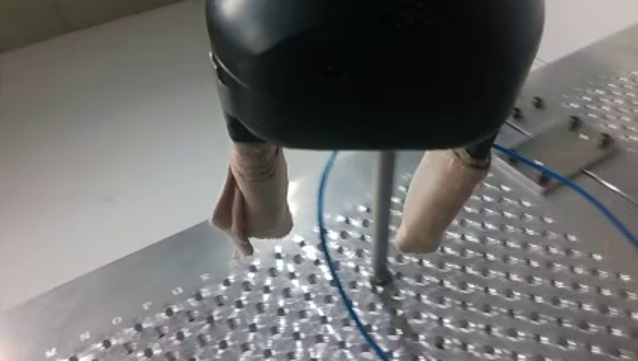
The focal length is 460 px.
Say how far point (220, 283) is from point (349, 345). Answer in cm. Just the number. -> 9.7
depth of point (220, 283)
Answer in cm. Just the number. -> 31.0
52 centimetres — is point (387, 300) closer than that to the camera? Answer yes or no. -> yes
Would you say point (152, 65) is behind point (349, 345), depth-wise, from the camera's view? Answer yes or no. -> yes
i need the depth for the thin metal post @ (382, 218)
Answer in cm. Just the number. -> 26.4
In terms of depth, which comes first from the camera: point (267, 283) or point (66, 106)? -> point (267, 283)
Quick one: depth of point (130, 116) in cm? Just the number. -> 163.8
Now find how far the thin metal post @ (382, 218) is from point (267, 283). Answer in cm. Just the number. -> 9.7
